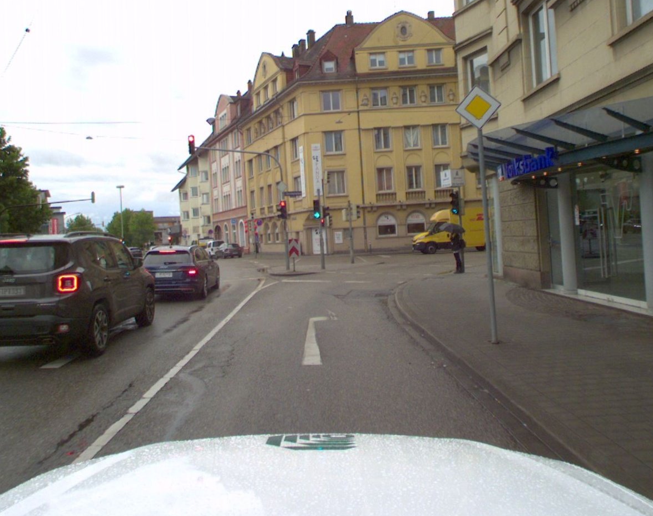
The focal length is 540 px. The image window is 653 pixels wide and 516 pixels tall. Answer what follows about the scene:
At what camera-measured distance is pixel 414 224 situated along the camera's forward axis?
50.1 m

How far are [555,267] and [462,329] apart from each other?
577 centimetres

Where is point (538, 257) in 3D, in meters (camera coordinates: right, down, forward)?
(4.79, -0.03, 12.47)

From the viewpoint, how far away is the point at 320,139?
4258cm

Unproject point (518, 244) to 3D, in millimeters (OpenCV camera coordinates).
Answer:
(4736, -349, 13605)

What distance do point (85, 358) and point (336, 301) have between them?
245 inches

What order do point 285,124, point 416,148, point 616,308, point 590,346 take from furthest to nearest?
point 285,124 > point 416,148 > point 616,308 > point 590,346

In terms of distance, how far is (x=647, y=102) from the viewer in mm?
7955

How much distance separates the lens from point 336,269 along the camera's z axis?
2287 cm

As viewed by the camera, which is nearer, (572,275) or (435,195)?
(572,275)

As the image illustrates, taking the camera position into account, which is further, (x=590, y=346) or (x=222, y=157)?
(x=222, y=157)

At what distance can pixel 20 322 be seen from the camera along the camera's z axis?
21.2 feet

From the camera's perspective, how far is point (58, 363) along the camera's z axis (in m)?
6.65

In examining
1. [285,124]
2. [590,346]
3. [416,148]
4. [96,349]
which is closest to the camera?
[590,346]

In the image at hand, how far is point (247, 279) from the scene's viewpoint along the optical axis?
64.6 ft

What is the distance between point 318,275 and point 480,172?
7.08 meters

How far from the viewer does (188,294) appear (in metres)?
13.3

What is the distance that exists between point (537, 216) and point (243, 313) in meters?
6.94

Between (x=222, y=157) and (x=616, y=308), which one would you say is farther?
(x=222, y=157)

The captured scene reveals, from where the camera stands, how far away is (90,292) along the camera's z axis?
22.7ft

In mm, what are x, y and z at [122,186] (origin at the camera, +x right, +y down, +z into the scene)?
(-28214, -9815, 72747)

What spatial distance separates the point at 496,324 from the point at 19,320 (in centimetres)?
639

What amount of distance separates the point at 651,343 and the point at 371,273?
1449cm
